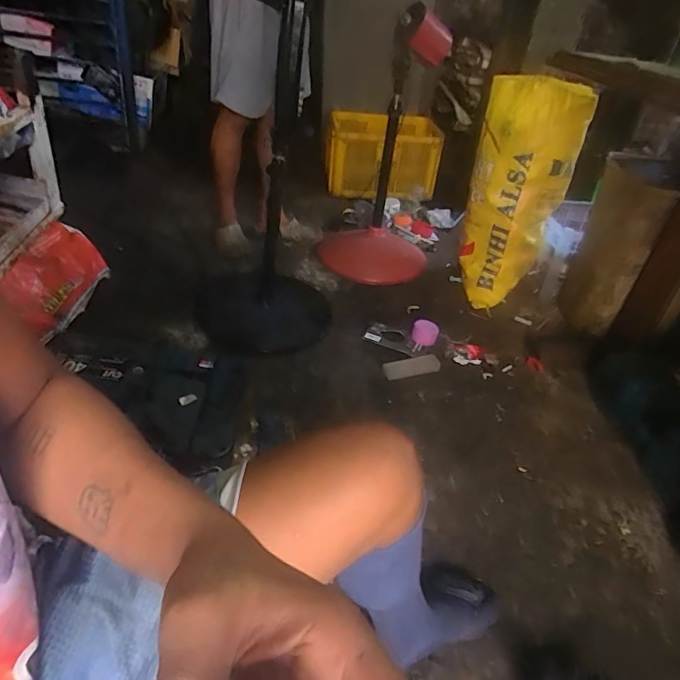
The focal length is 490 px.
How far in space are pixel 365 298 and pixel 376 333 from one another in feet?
0.593

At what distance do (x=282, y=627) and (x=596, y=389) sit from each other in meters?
1.313

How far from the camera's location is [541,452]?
1.117m

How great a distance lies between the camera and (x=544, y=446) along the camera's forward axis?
3.718ft

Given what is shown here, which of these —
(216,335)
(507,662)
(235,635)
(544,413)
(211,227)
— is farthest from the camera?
(211,227)

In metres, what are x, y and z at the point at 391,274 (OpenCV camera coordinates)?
(0.184, -0.237, 1.745)

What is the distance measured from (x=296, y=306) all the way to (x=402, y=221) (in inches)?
28.51

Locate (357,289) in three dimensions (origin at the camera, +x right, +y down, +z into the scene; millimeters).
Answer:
(58, -164, 1575)

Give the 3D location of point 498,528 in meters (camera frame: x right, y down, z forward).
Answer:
(0.321, 0.383, 0.984)

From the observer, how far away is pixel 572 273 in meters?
1.572

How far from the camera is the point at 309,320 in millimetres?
1389

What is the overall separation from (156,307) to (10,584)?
51.48 inches

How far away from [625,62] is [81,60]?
2120 mm

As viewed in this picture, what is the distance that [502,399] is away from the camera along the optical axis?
124.0 cm

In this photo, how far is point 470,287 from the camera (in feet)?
5.282

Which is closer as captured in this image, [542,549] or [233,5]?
[542,549]

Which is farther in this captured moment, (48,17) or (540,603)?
(48,17)

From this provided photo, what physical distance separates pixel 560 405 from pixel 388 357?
1.499ft

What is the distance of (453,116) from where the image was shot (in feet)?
8.097

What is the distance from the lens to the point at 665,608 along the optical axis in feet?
2.816

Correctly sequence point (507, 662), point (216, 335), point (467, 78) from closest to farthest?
point (507, 662), point (216, 335), point (467, 78)

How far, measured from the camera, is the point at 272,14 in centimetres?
125.1

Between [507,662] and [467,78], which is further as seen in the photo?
[467,78]
